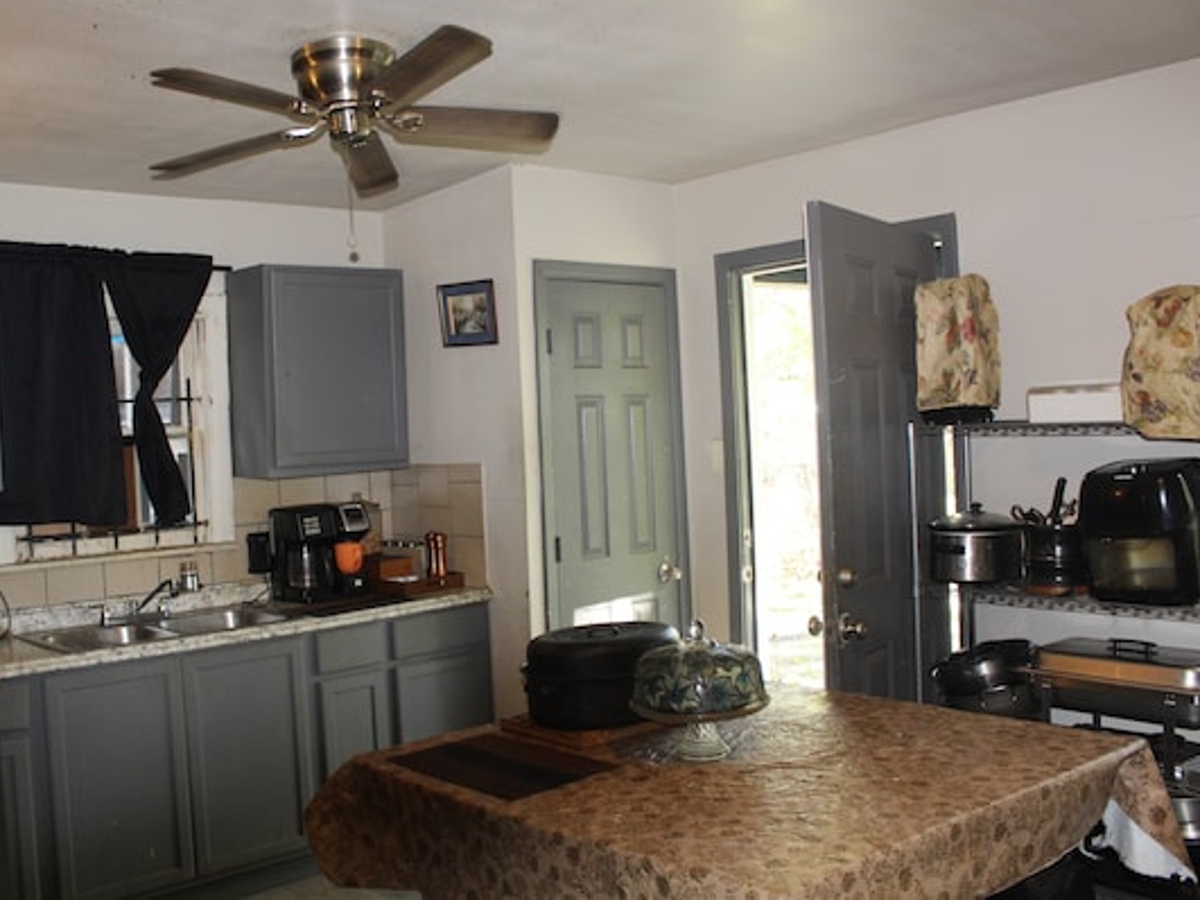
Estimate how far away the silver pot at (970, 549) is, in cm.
351.4
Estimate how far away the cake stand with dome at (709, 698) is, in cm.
231.1
